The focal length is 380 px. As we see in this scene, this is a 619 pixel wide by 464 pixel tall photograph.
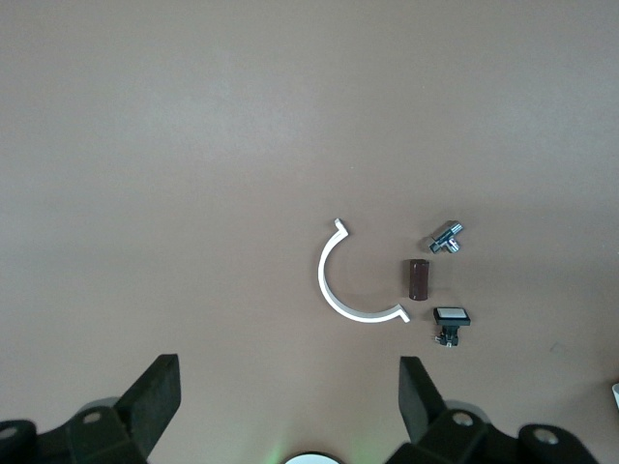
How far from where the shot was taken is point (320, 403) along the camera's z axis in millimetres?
670

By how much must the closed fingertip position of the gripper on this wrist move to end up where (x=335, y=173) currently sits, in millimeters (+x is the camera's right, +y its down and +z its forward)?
(45, -160, 420)

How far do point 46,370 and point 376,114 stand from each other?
76.3 cm

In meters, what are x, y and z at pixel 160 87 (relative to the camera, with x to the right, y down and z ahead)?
(-0.238, -0.232, 0.581)

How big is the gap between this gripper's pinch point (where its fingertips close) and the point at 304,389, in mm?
545

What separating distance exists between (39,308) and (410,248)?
676 mm

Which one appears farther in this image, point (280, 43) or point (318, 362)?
point (318, 362)

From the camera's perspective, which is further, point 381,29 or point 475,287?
point 475,287

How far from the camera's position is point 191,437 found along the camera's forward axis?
0.712 meters

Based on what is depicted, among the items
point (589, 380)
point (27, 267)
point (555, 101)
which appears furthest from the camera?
point (27, 267)

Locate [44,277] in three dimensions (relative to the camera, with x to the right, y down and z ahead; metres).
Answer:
(-0.485, 0.075, 0.670)

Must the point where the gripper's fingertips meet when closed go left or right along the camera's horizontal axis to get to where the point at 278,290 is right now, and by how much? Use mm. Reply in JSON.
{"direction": "left", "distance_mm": 48}

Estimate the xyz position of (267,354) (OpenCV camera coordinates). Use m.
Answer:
(-0.080, 0.208, 0.660)

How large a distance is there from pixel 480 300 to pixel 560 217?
0.174 m

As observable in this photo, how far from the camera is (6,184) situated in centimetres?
63.9

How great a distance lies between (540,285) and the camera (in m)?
0.589

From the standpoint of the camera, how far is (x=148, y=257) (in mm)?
643

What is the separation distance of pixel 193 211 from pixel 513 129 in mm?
508

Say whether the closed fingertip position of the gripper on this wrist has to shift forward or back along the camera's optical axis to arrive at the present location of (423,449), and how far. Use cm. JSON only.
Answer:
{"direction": "back", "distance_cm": 7.7}

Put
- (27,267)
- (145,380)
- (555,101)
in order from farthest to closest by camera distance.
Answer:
(27,267) → (555,101) → (145,380)

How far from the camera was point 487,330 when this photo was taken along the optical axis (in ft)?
2.009

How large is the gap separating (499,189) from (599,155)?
0.145 metres

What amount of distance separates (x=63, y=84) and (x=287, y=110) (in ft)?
1.199

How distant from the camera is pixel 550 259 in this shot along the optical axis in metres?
0.579

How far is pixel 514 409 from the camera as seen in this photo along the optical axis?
2.089 feet

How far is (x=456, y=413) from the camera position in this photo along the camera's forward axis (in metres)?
0.110
